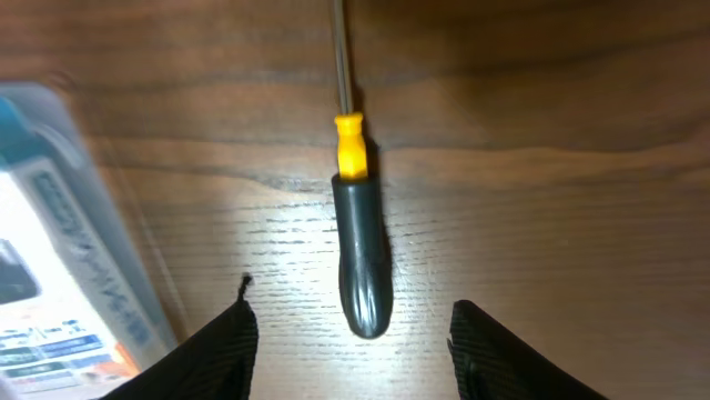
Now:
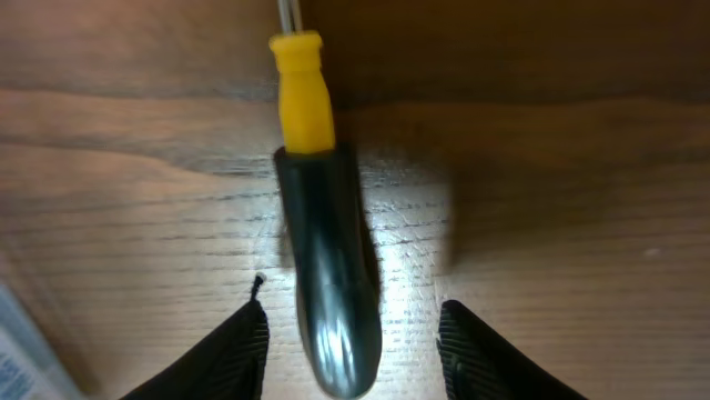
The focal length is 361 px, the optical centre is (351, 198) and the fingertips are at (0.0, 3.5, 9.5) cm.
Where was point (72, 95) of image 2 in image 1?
[205, 142]
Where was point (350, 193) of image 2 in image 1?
[375, 205]
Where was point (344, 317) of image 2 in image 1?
[371, 283]
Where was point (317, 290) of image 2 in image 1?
[353, 268]
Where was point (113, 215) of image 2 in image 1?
[220, 216]
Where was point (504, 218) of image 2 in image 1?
[471, 219]
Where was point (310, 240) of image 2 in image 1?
[349, 235]
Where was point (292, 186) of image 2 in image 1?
[341, 200]
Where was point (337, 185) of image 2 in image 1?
[369, 199]
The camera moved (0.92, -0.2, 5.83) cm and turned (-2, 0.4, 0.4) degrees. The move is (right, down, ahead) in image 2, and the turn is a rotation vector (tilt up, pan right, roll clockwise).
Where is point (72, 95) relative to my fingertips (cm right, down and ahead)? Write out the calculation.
In image 1: (205, 142)
Lens distortion: small
Corrected for the turn = (205, 142) rotated by (2, -0.4, -0.4) degrees = (201, 130)
Parallax in x = 201 - 72 = 129 px
Pixels from centre = 201 - 351 = -150 px
Depth = (focal length * move right - pixels from centre * move ahead) / parallax = (361 * 0.92 - (-150) * 5.83) / 129 = (332.12 - (-874.5)) / 129 = 1206.62 / 129 = 9.4 cm
Right of the camera = (x - centre x) * depth / focal length = (72 - 351) * 9.4 / 361 = -7.3 cm
Down from the camera = (y - centre y) * depth / focal length = (95 - 198) * 9.4 / 361 = -2.7 cm
Offset = (right, down, depth) - fingertips = (-7.3, -2.7, 9.4) - (0.0, 3.5, 9.5) = (-7.3, -6.2, -0.1) cm
Would the fingertips close on that exact spot? no
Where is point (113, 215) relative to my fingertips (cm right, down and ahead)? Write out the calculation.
In image 1: (220, 216)
Lens distortion: small
Corrected for the turn = (220, 216) rotated by (2, -0.4, -0.4) degrees = (217, 204)
Parallax in x = 217 - 113 = 104 px
Pixels from centre = 217 - 351 = -134 px
Depth = (focal length * move right - pixels from centre * move ahead) / parallax = (361 * 0.92 - (-134) * 5.83) / 104 = (332.12 - (-781.22)) / 104 = 1113.34 / 104 = 10.7 cm
Right of the camera = (x - centre x) * depth / focal length = (113 - 351) * 10.7 / 361 = -7.1 cm
Down from the camera = (y - centre y) * depth / focal length = (215 - 198) * 10.7 / 361 = 0.5 cm
Offset = (right, down, depth) - fingertips = (-7.1, 0.5, 10.7) - (0.0, 3.5, 9.5) = (-7.1, -3.0, 1.2) cm
Would the fingertips close on that exact spot? no
